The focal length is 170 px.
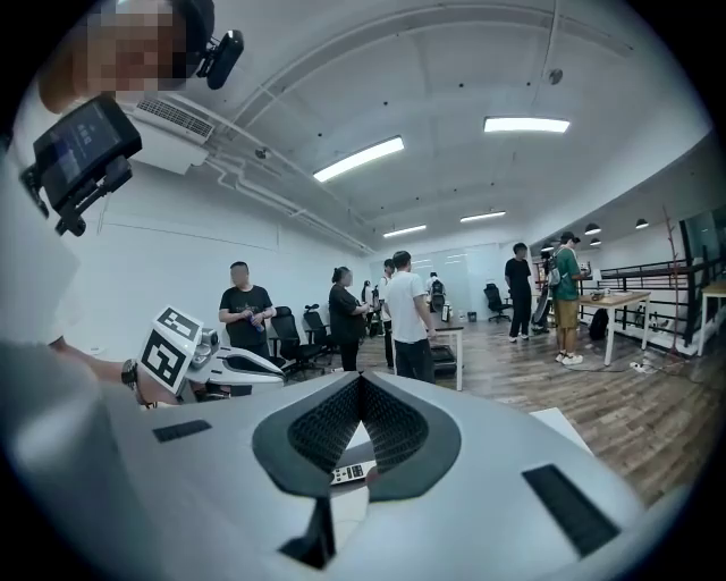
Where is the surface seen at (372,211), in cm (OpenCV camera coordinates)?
(31.8, -239.5, 497.6)

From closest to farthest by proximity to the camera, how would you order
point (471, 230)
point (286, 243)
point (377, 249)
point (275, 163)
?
point (275, 163) → point (286, 243) → point (471, 230) → point (377, 249)

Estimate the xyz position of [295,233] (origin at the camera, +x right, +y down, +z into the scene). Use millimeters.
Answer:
(-1389, -1177, 3338)

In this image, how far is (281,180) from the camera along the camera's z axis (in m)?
2.731

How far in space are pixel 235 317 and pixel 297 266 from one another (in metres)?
2.075

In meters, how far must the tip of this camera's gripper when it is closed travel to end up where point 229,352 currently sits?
0.241

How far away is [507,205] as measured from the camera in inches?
159.82

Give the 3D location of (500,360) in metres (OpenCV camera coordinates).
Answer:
(2.032, 1.037, 2.005)

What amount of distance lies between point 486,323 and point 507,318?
65.8 cm

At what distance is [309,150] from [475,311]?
5.836m

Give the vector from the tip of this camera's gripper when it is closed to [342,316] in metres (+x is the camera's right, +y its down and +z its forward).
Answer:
(-0.244, 0.274, 1.989)

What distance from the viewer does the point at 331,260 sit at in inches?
171.54

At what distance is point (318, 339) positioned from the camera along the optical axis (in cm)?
325.1

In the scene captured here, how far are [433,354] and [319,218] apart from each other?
312.9 cm

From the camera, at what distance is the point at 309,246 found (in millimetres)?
3673

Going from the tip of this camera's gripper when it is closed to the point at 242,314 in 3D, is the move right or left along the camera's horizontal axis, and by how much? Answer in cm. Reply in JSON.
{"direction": "left", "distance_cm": 110.3}

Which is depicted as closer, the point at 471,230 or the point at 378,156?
the point at 378,156

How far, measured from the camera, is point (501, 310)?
409.0 cm

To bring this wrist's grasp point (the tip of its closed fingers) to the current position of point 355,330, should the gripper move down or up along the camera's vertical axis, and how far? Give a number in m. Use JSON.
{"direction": "down", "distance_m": 0.462}

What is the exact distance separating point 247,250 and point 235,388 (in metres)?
2.834

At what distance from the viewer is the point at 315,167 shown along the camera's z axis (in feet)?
9.132

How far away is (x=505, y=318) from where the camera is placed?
3.943 meters

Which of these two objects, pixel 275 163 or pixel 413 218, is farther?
pixel 413 218

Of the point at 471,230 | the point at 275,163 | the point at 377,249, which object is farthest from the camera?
the point at 377,249

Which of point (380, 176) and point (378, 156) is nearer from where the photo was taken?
point (378, 156)

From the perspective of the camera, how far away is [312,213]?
2881 millimetres

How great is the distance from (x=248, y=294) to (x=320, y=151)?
8.462 ft
